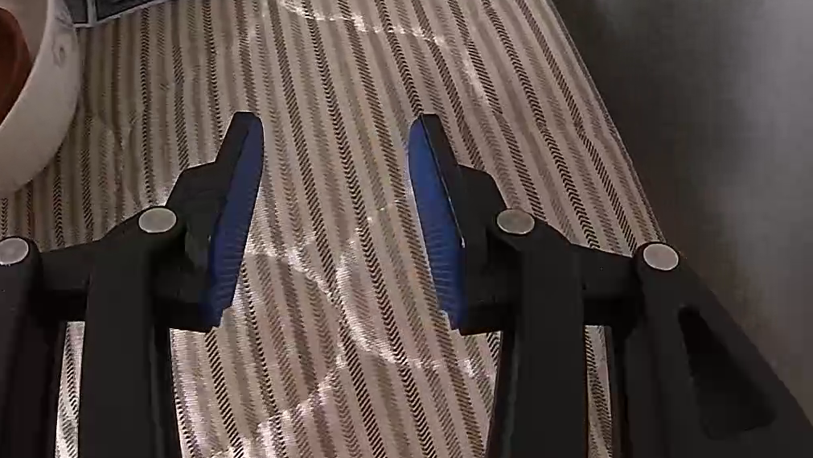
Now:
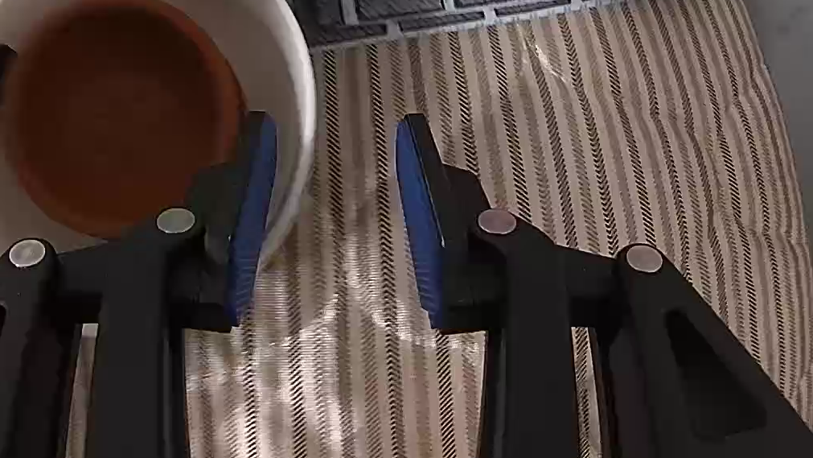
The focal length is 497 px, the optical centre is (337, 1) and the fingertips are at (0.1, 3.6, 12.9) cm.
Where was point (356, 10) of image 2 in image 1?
out of view
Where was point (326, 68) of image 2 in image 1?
[114, 33]
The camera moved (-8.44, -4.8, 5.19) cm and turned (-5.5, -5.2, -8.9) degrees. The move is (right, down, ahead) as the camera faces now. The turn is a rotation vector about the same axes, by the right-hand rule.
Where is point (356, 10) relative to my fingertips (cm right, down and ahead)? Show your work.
Same point in image 1: out of view, so can't triangulate
Depth by eye: about 18.6 cm
Right of the camera = (x - centre x) * depth / focal length = (356 - 337) * 18.6 / 497 = 0.7 cm
Down from the camera = (y - centre y) * depth / focal length = (10 - 1) * 18.6 / 497 = 0.3 cm
Offset = (right, down, depth) - fingertips = (0.7, 0.3, 18.6) - (0.1, 3.6, 12.9) = (0.6, -3.3, 5.7) cm
Between the fingers? no
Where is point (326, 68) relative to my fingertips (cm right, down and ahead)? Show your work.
Same point in image 1: (114, 33)
Lens distortion: too large to triangulate
Depth by eye: about 18.5 cm
Right of the camera = (x - centre x) * depth / focal length = (326 - 337) * 18.5 / 497 = -0.4 cm
Down from the camera = (y - centre y) * depth / focal length = (68 - 1) * 18.5 / 497 = 2.5 cm
Offset = (right, down, depth) - fingertips = (-0.4, 2.5, 18.5) - (0.1, 3.6, 12.9) = (-0.5, -1.1, 5.6) cm
Between the fingers? no
